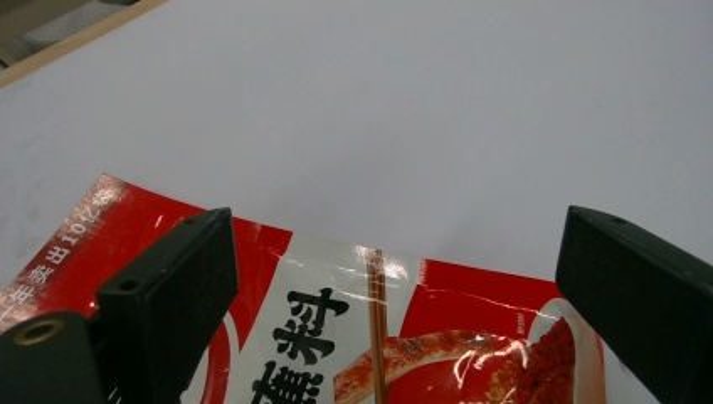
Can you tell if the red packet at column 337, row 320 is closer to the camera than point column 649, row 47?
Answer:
yes
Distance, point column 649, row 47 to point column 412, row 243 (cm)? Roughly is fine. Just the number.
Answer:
18
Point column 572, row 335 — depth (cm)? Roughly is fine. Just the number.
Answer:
12
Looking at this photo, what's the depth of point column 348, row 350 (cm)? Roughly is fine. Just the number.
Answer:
12
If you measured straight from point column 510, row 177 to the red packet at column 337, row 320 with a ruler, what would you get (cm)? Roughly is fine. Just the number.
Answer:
10
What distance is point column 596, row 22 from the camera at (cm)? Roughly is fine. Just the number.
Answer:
22
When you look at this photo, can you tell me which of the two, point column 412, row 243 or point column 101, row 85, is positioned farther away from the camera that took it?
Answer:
point column 101, row 85
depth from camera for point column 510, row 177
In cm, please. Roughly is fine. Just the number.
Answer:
17
